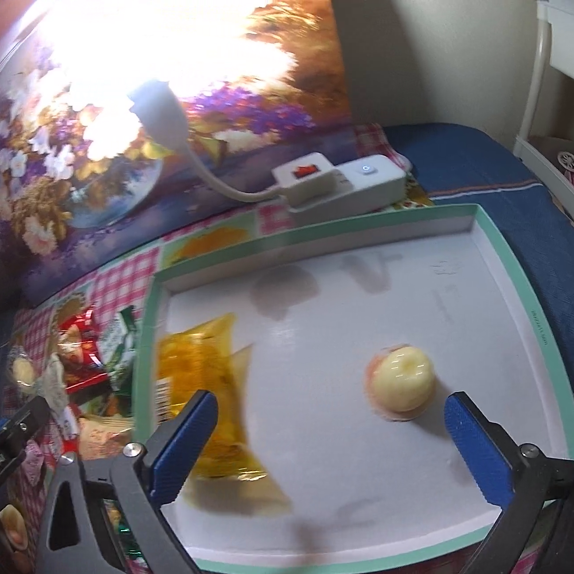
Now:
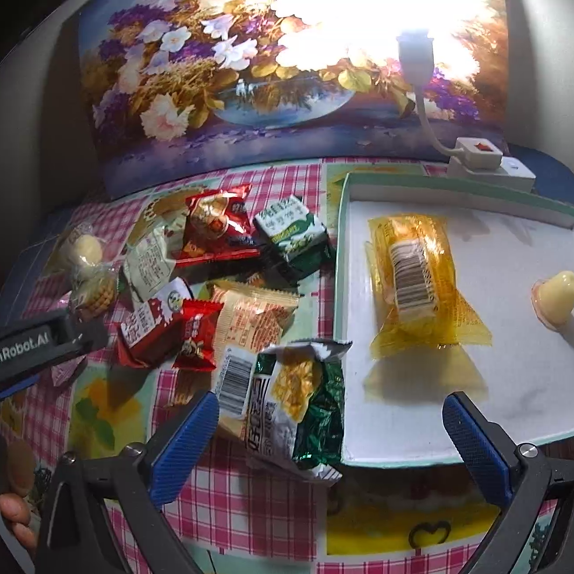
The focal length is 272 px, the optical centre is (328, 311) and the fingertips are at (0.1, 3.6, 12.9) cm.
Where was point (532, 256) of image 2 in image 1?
[383, 307]
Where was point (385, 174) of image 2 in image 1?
[186, 261]
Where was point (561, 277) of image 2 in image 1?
[391, 363]
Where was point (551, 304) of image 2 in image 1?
[385, 396]
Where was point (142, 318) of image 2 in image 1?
[57, 440]
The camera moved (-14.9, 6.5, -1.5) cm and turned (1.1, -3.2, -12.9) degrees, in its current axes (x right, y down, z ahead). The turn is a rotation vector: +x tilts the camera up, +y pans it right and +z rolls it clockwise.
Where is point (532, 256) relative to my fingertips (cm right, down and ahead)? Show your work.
In image 1: (383, 307)
Lens distortion: too large to triangulate
Estimated depth ≈ 20.6 cm
Right of the camera ≈ 19.7 cm
Down from the camera ≈ -5.3 cm
From the fingertips = (right, down, depth) − fingertips = (19.7, -5.3, 20.6) − (0.1, 3.6, 12.9) = (19.6, -8.9, 7.7) cm
If I closed now, would that point be between the fingertips? no
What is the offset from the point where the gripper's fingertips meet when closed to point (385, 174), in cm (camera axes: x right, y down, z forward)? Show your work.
In image 1: (186, 261)
Lens distortion: too large to triangulate
Estimated depth ≈ 22.7 cm
Right of the camera ≈ 5.3 cm
Down from the camera ≈ -12.8 cm
From the fingertips = (right, down, depth) − fingertips = (5.3, -12.8, 22.7) − (0.1, 3.6, 12.9) = (5.2, -16.4, 9.8) cm
If I closed now, would that point be between the fingertips? no
